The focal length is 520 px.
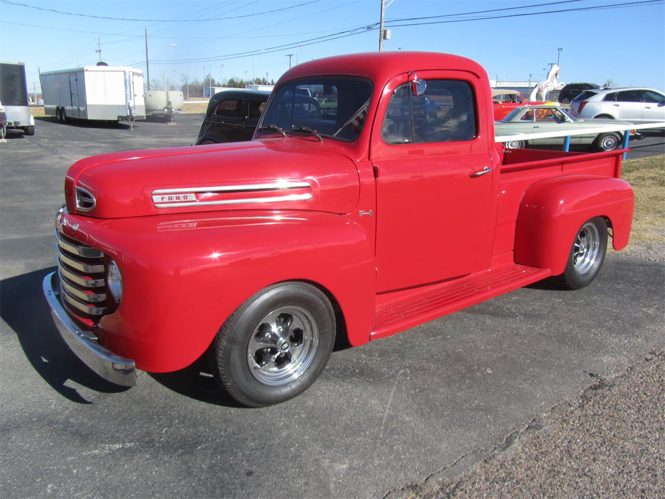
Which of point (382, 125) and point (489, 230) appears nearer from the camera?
point (382, 125)

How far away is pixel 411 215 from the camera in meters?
3.58

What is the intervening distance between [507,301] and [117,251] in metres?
3.42

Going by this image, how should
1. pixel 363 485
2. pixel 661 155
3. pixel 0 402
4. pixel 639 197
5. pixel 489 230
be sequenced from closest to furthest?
pixel 363 485 < pixel 0 402 < pixel 489 230 < pixel 639 197 < pixel 661 155

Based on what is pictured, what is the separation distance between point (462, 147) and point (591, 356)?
175 cm

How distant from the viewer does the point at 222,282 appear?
2.63 meters

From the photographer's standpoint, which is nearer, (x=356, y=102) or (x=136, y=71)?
(x=356, y=102)

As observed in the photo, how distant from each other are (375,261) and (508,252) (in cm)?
165

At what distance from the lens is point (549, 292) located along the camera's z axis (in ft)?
16.2

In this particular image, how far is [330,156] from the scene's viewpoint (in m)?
3.40

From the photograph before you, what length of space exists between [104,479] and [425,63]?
3224 mm

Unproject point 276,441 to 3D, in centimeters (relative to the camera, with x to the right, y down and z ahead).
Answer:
(-30, 102, 279)

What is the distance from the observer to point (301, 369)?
10.3 ft

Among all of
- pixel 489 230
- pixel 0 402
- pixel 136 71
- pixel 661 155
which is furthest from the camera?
pixel 136 71

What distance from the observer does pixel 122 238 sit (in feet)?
8.75

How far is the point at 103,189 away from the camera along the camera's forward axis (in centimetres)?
286

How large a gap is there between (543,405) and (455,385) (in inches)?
20.4

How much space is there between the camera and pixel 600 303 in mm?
4691

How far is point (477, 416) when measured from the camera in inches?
118

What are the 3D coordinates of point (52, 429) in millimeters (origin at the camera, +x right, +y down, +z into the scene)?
(-1528, 983, 2865)

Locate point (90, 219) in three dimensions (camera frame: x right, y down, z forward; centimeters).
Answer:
(-134, -17, 291)

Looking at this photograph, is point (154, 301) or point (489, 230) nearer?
point (154, 301)

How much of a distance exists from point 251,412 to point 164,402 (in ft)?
1.75
